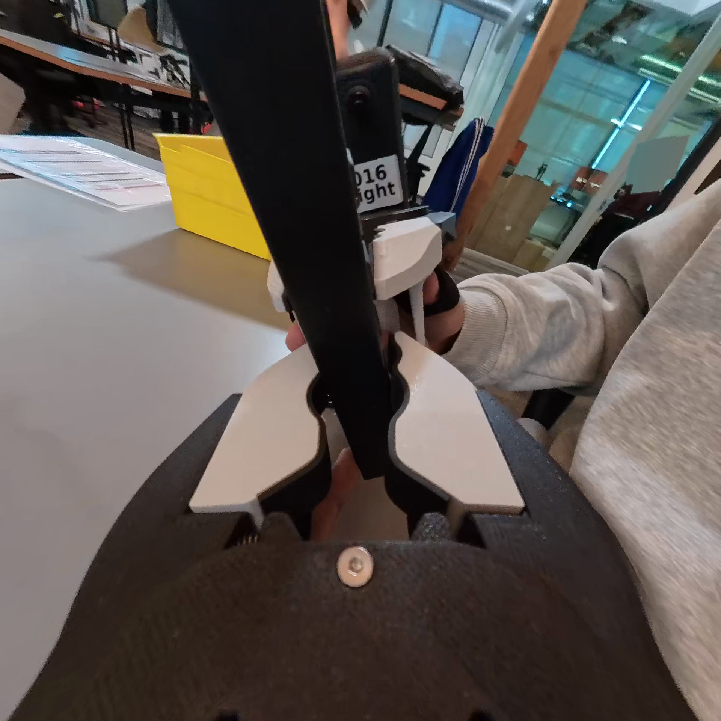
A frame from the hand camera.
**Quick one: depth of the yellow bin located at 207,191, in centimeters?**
Approximately 36.9 centimeters

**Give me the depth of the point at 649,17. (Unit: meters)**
Approximately 3.288 meters

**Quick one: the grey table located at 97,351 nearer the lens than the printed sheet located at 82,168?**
Yep

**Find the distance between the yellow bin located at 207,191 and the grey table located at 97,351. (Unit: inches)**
Approximately 9.8 inches

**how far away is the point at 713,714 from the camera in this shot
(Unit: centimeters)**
Approximately 13.0 centimeters

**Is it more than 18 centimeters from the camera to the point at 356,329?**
Nope

